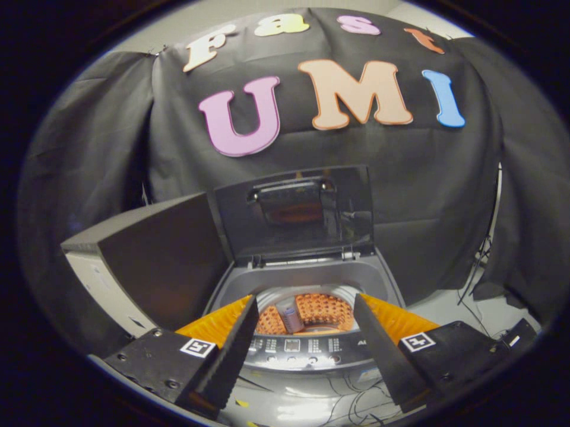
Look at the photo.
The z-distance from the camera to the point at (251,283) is 443 millimetres.
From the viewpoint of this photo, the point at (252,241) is 457 millimetres away.
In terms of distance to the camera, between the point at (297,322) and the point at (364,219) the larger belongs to the point at (297,322).
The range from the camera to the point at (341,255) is 425 millimetres.
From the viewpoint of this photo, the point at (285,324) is 455 millimetres away.
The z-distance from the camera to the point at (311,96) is 485 millimetres.
